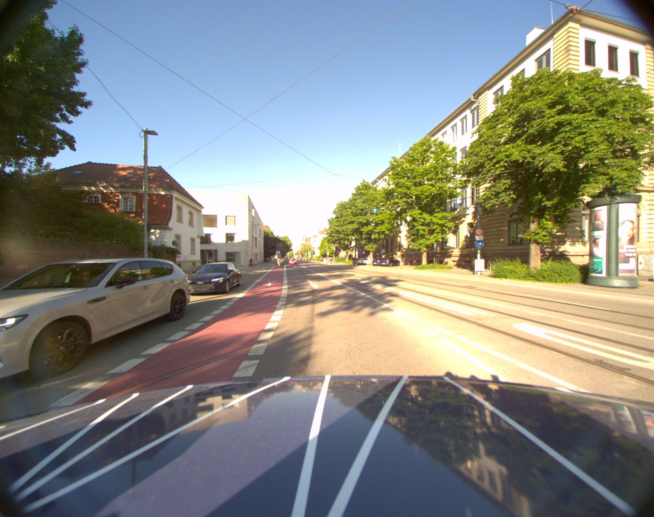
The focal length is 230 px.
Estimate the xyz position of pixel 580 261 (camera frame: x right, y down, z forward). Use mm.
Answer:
(19015, 8, 17325)

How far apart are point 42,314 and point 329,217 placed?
57.7 m

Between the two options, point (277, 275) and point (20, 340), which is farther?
point (277, 275)

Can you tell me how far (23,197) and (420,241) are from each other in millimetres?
28805

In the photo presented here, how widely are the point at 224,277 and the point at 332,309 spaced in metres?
5.93

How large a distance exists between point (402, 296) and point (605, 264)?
10.7 meters

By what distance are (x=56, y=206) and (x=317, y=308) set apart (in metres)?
14.7

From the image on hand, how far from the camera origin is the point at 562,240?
17474 millimetres

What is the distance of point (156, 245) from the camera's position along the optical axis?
2087cm

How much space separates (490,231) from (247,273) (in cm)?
2576

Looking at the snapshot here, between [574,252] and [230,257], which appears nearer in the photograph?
[574,252]

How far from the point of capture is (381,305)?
25.7 ft

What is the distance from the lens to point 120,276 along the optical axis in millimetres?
4874

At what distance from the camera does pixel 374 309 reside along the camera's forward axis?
7.28 m

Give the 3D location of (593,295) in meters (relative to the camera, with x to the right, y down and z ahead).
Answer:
(11.36, 1.49, 9.84)

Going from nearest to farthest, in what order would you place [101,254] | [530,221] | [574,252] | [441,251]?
[101,254]
[530,221]
[574,252]
[441,251]

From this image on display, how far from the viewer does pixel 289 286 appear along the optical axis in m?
13.3

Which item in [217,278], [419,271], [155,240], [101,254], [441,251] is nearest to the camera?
[217,278]

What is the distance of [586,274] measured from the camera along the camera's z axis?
1292cm

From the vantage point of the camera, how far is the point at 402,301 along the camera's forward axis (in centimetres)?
835

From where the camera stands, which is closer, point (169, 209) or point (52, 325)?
point (52, 325)

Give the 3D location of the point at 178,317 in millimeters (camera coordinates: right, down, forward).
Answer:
(-4038, 1531, 6201)

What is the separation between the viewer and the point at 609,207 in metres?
11.0
